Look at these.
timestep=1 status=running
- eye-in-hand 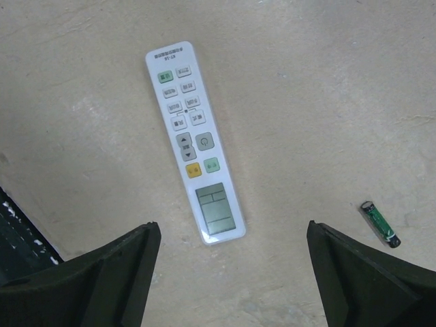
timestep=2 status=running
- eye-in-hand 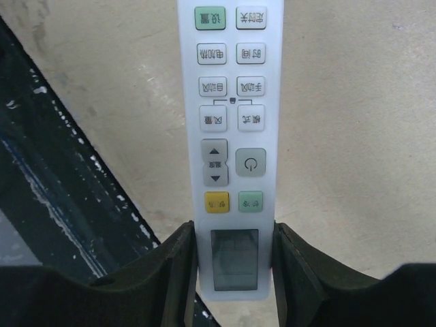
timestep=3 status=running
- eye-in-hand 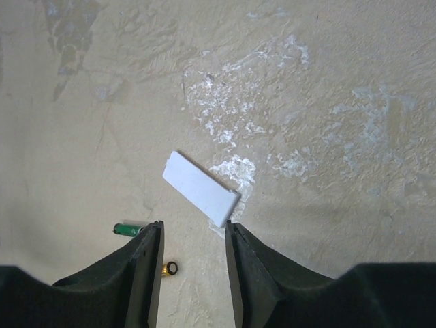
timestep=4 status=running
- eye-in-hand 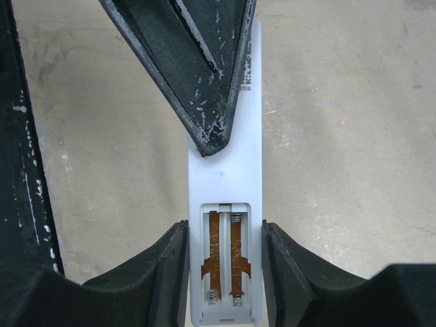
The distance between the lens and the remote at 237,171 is 14 cm.
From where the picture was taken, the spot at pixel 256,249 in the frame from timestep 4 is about 13 cm away.
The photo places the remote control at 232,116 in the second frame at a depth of 11 cm.
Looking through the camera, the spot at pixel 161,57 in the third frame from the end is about 23 cm away.
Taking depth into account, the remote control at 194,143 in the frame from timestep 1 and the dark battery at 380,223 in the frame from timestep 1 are 16 cm apart.
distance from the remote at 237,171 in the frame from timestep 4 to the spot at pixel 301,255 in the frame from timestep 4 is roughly 5 cm
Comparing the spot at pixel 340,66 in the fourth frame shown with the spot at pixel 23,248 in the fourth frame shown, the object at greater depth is the spot at pixel 340,66 in the fourth frame shown.
